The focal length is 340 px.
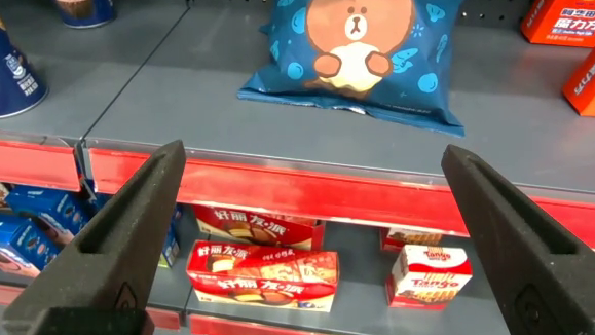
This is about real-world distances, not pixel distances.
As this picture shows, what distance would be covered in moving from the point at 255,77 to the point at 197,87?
0.206ft

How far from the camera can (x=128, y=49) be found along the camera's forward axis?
39.2 cm

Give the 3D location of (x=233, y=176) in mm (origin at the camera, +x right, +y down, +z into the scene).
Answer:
(-53, 7, 282)

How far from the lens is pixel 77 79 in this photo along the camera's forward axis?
13.80 inches

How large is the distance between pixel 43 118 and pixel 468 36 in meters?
0.489

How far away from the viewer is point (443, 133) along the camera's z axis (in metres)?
0.300

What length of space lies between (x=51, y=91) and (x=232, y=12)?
0.245 m

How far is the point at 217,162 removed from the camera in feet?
0.923

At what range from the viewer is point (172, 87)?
342 millimetres

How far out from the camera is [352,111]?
12.53 inches

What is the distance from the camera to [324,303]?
1.809ft

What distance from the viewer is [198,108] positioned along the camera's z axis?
1.046ft

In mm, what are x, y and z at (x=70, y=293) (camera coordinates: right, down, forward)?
(-44, 24, 65)

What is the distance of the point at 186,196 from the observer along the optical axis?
0.297m

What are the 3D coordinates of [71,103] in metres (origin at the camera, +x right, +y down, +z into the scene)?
(-0.219, -0.062, 0.323)

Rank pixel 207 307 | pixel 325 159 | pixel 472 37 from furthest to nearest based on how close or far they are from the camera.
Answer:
pixel 207 307
pixel 472 37
pixel 325 159

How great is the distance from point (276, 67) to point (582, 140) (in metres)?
0.281

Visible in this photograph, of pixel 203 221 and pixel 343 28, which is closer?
pixel 343 28

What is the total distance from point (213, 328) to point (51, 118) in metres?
0.427

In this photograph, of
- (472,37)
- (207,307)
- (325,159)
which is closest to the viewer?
(325,159)

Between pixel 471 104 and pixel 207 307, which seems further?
pixel 207 307

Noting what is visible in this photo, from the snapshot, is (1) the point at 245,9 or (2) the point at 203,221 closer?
(1) the point at 245,9

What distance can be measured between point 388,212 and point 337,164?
5.9 cm
